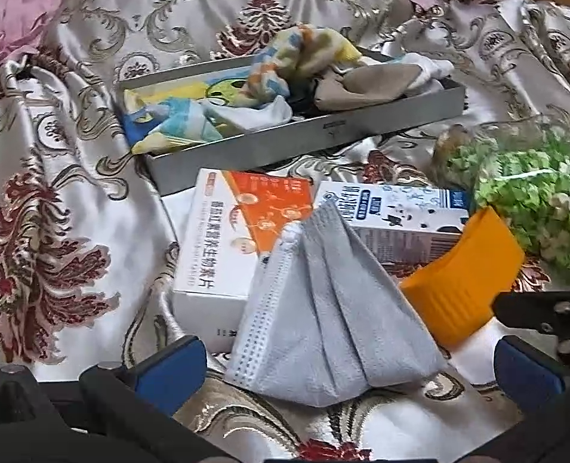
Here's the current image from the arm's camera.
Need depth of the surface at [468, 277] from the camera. I'd say 22.6 centimetres.
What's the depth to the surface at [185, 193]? Roughly 35.2 centimetres from the viewpoint.
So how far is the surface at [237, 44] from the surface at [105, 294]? Just about 48.7 centimetres.
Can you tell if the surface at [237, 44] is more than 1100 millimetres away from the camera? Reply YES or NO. NO.
